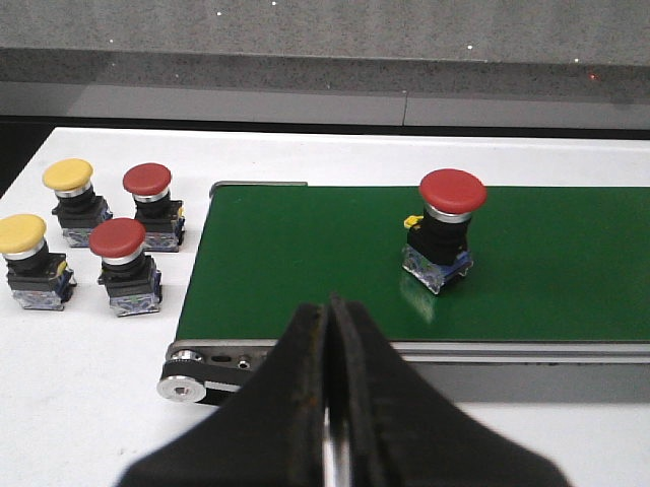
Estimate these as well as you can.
1. Keeping the red button at (454, 192) where it is, which way must the yellow button at (66, 175) be moved to reach it, right or left?
right
2. Is the yellow button at (66, 175) narrow enough for the jaws at an opening of 80 mm? Return a boolean.
true
3. Given a 20 mm finger opening, is the red button at (454, 192) too wide? Return a boolean.
true
